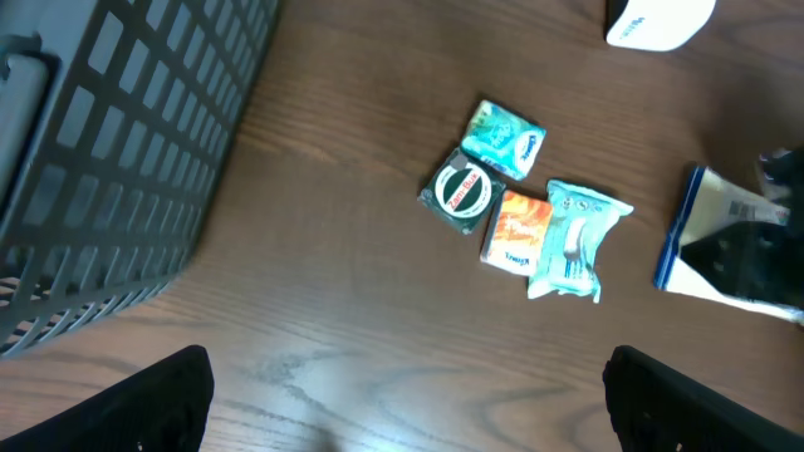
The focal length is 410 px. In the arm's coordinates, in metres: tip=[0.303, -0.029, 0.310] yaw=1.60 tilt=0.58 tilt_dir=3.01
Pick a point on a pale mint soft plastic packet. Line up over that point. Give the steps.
Pale mint soft plastic packet: at (587, 212)
Where the gripper would land: (371, 294)
Offset right in the picture ≈ 0.210 m
Offset up in the picture ≈ 0.083 m
Picture right, in the arm's axes = (cos(yaw), sin(yaw)) = (cos(1.60), sin(1.60)) = (-0.029, 1.000)
Picture up, in the arm's axes = (-sin(yaw), cos(yaw)) = (-1.000, -0.029)
Move = offset right * picture right + offset up * picture up = 0.210 * (-0.029, 1.000) + 0.083 * (-1.000, -0.029) = (-0.089, 0.208) m
Goal = tip + move = (0.303, -0.029) + (-0.089, 0.208) = (0.214, 0.179) m
Distance to move = sqrt((-0.089)^2 + 0.208^2) = 0.226 m
Lined up before moving (within 0.02 m)? 0.226 >= 0.02, so no
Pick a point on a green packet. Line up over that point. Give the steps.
Green packet: at (461, 193)
Where the gripper would land: (371, 294)
Offset right in the picture ≈ 0.086 m
Offset up in the picture ≈ 0.100 m
Picture right, in the arm's axes = (cos(yaw), sin(yaw)) = (cos(1.60), sin(1.60)) = (-0.029, 1.000)
Picture up, in the arm's axes = (-sin(yaw), cos(yaw)) = (-1.000, -0.029)
Move = offset right * picture right + offset up * picture up = 0.086 * (-0.029, 1.000) + 0.100 * (-1.000, -0.029) = (-0.102, 0.083) m
Goal = tip + move = (0.303, -0.029) + (-0.102, 0.083) = (0.201, 0.054) m
Distance to move = sqrt((-0.102)^2 + 0.083^2) = 0.132 m
Lined up before moving (within 0.02 m)? 0.132 >= 0.02, so no
